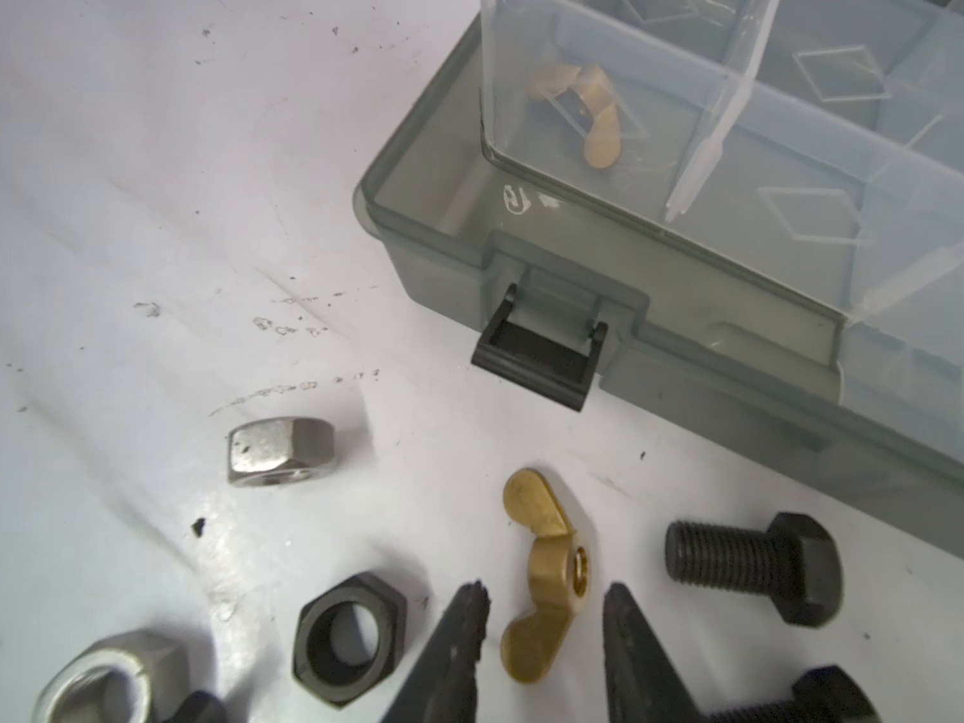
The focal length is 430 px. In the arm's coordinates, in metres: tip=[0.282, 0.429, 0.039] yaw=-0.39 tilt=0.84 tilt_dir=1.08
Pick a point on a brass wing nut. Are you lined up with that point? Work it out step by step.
Brass wing nut: pixel (549, 571)
Where the gripper would land if lowered straight down: (526, 597)
Offset right in the picture ≈ 0.006 m
Offset up in the picture ≈ 0.006 m
Picture right, in the arm's axes = (cos(yaw), sin(yaw)) = (cos(-0.39), sin(-0.39)) = (0.925, -0.380)
Picture up, in the arm's axes = (-sin(yaw), cos(yaw)) = (0.380, 0.925)
Move = offset right * picture right + offset up * picture up = 0.006 * (0.925, -0.380) + 0.006 * (0.380, 0.925) = (0.008, 0.003) m
Goal = tip + move = (0.282, 0.429) + (0.008, 0.003) = (0.290, 0.432) m
Length of the move = sqrt(0.008^2 + 0.003^2) = 0.009 m
Lined up (within 0.02 m)? 0.009 < 0.02, so yes
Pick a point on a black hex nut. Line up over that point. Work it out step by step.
Black hex nut: pixel (349, 638)
Where the gripper would land if lowered straight down: (526, 597)
Offset right in the picture ≈ -0.045 m
Offset up in the picture ≈ -0.009 m
Picture right, in the arm's axes = (cos(yaw), sin(yaw)) = (cos(-0.39), sin(-0.39)) = (0.925, -0.380)
Picture up, in the arm's axes = (-sin(yaw), cos(yaw)) = (0.380, 0.925)
Move = offset right * picture right + offset up * picture up = -0.045 * (0.925, -0.380) + (-0.009) * (0.380, 0.925) = (-0.045, 0.009) m
Goal = tip + move = (0.282, 0.429) + (-0.045, 0.009) = (0.237, 0.438) m
Length of the move = sqrt((-0.045)^2 + 0.009^2) = 0.046 m
Already lined up (within 0.02 m)? 0.046 >= 0.02, so no
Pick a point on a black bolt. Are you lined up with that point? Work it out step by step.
Black bolt: pixel (758, 564)
Where the gripper would land if lowered straight down: (526, 597)
Offset right in the picture ≈ 0.061 m
Offset up in the picture ≈ 0.007 m
Picture right, in the arm's axes = (cos(yaw), sin(yaw)) = (cos(-0.39), sin(-0.39)) = (0.925, -0.380)
Picture up, in the arm's axes = (-sin(yaw), cos(yaw)) = (0.380, 0.925)
Move = offset right * picture right + offset up * picture up = 0.061 * (0.925, -0.380) + 0.007 * (0.380, 0.925) = (0.059, -0.017) m
Goal = tip + move = (0.282, 0.429) + (0.059, -0.017) = (0.341, 0.412) m
Length of the move = sqrt(0.059^2 + (-0.017)^2) = 0.061 m
Lined up (within 0.02 m)? 0.061 >= 0.02, so no
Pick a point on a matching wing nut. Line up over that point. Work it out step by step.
Matching wing nut: pixel (603, 141)
Where the gripper would land if lowered straight down: (526, 597)
Offset right in the picture ≈ 0.022 m
Offset up in the picture ≈ 0.122 m
Picture right, in the arm's axes = (cos(yaw), sin(yaw)) = (cos(-0.39), sin(-0.39)) = (0.925, -0.380)
Picture up, in the arm's axes = (-sin(yaw), cos(yaw)) = (0.380, 0.925)
Move = offset right * picture right + offset up * picture up = 0.022 * (0.925, -0.380) + 0.122 * (0.380, 0.925) = (0.067, 0.104) m
Goal = tip + move = (0.282, 0.429) + (0.067, 0.104) = (0.349, 0.533) m
Length of the move = sqrt(0.067^2 + 0.104^2) = 0.124 m
Already lined up (within 0.02 m)? 0.124 >= 0.02, so no
